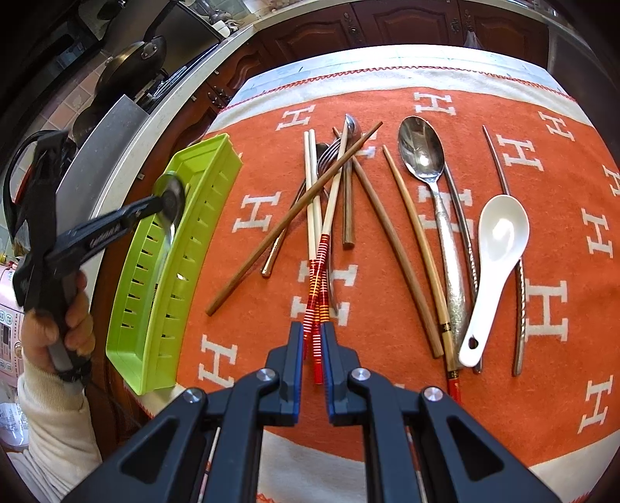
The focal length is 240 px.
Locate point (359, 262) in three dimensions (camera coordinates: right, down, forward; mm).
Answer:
(35, -3, 169)

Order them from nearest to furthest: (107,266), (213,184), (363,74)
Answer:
(213,184)
(363,74)
(107,266)

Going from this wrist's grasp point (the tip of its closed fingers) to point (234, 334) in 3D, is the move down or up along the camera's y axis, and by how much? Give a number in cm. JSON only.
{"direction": "down", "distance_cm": 2.1}

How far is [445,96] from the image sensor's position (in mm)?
188

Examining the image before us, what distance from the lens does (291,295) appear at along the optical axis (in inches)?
7.12

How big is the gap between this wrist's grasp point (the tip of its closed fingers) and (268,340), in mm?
61

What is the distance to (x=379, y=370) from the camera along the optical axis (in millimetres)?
139

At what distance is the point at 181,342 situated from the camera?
210 millimetres

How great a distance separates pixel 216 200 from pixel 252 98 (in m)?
0.244

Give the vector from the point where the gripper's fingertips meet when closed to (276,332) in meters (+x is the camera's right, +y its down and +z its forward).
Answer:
(-0.027, 0.013, 0.046)

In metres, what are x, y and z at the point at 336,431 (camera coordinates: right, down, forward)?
(0.018, 0.113, 0.133)

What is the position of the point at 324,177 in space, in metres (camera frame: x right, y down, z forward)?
(0.012, -0.073, 0.185)

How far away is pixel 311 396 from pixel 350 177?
173 millimetres

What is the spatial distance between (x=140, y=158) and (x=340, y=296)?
1.326ft

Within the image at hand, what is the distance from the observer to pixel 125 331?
0.231 m

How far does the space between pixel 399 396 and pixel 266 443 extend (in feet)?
0.447

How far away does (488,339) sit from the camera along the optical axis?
116mm

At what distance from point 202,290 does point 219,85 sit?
567 mm

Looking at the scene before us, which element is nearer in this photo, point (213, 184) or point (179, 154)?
point (213, 184)

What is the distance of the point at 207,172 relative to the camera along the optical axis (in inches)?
8.37

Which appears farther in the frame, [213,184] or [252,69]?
[252,69]

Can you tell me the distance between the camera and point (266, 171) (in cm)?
24.2

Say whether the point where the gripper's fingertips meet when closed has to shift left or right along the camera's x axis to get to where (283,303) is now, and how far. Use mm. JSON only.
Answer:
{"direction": "left", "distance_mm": 23}

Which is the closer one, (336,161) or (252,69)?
(336,161)

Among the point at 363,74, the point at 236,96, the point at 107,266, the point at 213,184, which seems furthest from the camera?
the point at 236,96

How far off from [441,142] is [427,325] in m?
0.151

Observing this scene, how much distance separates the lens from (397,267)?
157mm
